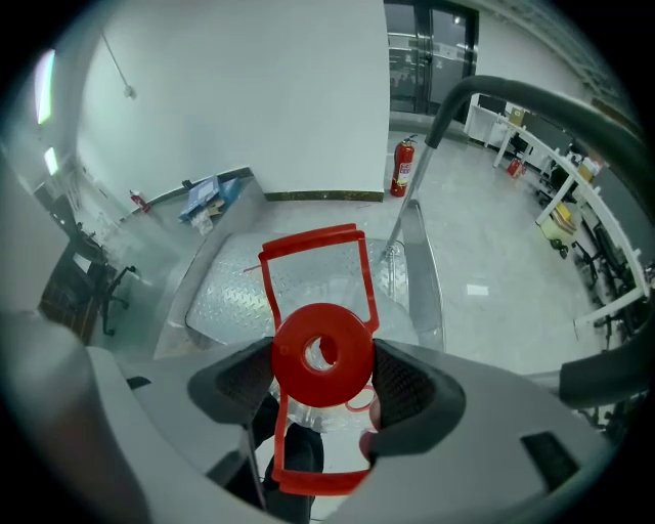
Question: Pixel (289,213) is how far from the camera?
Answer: 123.0 cm

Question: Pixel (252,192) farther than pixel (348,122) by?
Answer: 44.4 cm

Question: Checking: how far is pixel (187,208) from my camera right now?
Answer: 85.7 cm

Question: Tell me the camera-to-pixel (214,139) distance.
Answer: 83.5 cm

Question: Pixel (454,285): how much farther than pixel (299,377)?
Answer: 67.5 cm

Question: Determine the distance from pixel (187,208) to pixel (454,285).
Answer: 183.8 cm

